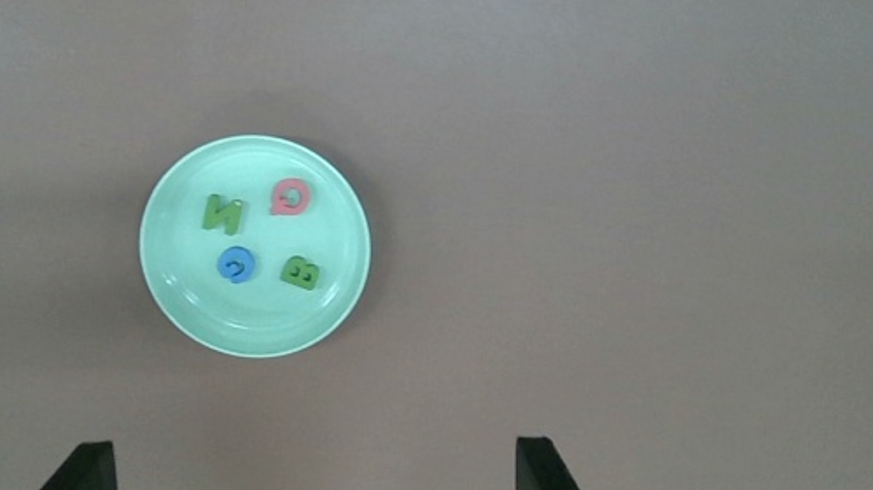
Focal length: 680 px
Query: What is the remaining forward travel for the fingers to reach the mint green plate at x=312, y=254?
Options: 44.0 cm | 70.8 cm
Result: 44.0 cm
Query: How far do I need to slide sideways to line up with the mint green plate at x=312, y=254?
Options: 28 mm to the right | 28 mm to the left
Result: 28 mm to the left
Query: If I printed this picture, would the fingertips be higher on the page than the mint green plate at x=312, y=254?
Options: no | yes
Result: no
